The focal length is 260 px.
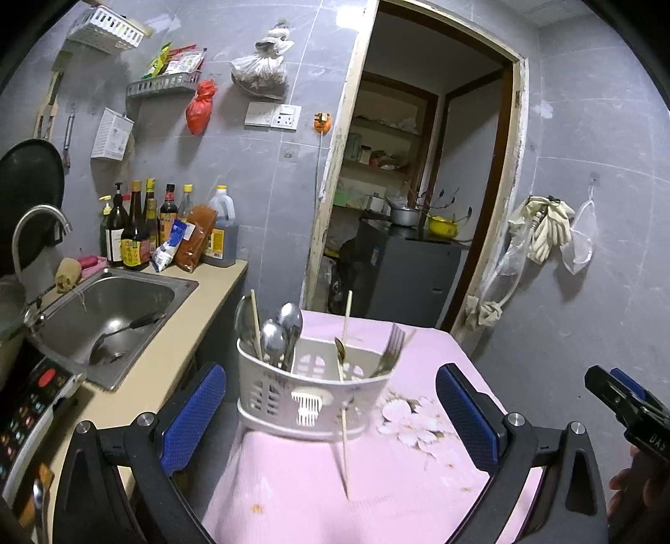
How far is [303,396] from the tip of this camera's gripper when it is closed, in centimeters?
16.5

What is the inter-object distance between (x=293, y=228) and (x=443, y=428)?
28.17 inches

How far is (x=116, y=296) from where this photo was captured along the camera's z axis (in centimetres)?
56.3

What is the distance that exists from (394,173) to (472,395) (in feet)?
7.343

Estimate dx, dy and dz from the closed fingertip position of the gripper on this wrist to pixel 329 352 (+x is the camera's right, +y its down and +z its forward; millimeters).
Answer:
(-2, 45, 205)

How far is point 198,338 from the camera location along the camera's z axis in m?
0.447

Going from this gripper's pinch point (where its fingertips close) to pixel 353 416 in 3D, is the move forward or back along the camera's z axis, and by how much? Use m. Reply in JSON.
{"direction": "forward", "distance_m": 0.171}

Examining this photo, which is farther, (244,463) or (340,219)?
(340,219)

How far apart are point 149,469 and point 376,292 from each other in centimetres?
133.4

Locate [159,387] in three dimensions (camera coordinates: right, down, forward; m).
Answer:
(-0.260, 0.145, 0.309)

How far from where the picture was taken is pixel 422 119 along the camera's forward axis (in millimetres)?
1730

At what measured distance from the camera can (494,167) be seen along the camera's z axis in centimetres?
86.6

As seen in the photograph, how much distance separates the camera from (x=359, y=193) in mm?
2041

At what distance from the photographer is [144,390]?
0.293 m

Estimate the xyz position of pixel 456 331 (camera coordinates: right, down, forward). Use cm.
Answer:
(58.6, 18.3, 109.5)

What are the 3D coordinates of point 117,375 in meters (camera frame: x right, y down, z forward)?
(-0.337, 0.132, 0.288)

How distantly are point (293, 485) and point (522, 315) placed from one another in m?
1.013

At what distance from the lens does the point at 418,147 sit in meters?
1.828

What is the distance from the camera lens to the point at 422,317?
147.4 cm

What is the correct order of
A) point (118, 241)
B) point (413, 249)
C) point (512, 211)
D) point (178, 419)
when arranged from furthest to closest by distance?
1. point (413, 249)
2. point (512, 211)
3. point (118, 241)
4. point (178, 419)

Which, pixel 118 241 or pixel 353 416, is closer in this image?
pixel 353 416

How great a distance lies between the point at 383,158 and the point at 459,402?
220.2 cm

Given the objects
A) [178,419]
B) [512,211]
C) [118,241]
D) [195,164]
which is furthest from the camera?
[512,211]

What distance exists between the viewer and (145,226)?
1.970 feet

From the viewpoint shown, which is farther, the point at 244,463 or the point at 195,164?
the point at 195,164

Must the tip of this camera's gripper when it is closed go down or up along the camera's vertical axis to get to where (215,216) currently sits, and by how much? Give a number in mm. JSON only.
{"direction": "up", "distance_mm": 259}

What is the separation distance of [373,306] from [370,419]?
1.033 meters
